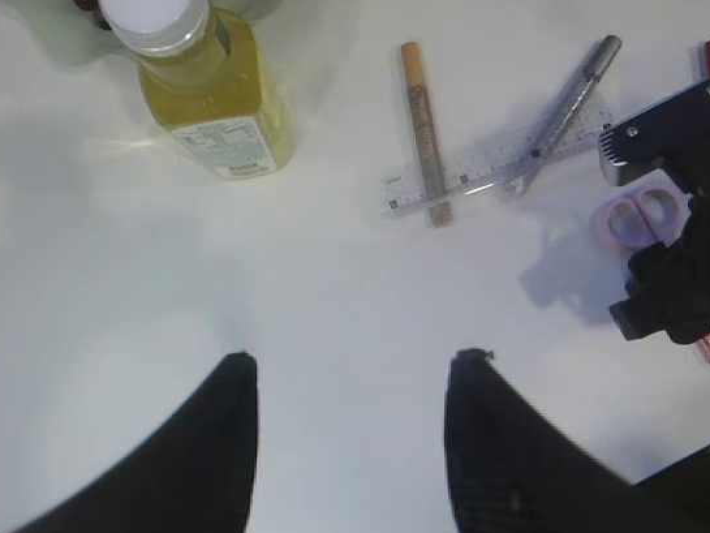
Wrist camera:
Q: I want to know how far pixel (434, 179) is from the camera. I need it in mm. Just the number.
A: 428
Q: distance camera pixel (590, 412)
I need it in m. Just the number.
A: 0.420
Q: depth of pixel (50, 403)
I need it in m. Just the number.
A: 0.431
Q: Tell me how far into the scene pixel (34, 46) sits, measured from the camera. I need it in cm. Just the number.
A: 45.3
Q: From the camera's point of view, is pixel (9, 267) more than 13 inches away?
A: yep
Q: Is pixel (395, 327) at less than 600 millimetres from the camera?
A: yep
